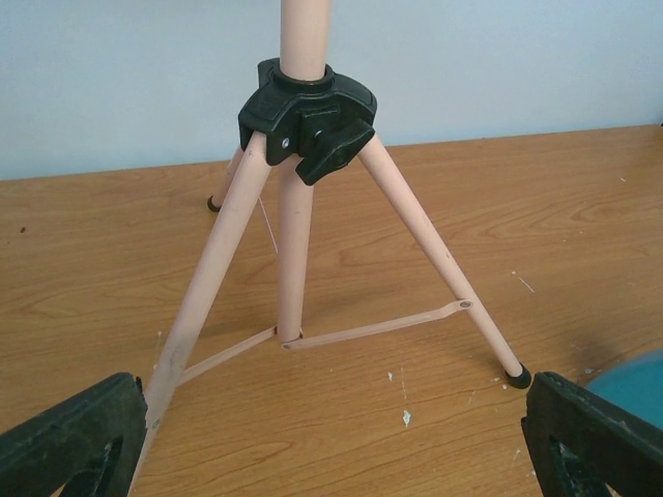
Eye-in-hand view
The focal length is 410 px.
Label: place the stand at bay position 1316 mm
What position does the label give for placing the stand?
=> 1316 mm
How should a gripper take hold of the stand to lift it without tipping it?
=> Grip the upright central pole firmly and lift straight up, keeping the stand vertical.
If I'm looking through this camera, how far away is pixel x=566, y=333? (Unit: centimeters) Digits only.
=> 41.6
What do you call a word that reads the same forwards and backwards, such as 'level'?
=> It is called a palindrome.
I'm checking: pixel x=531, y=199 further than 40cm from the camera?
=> yes
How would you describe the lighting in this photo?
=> Soft and fairly even
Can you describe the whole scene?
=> A pale pinkish stand with splayed legs and a black plastic joint stands on a wood-grain surface in front of a light blue wall. Small scraps of debris are scattered around it, and part of a teal object shows at the right edge. Two dark gripper fingers reach in from the lower corners.
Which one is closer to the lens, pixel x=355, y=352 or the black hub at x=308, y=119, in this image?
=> black hub at x=308, y=119
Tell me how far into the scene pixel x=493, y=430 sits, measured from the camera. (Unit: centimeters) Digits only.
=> 34.4
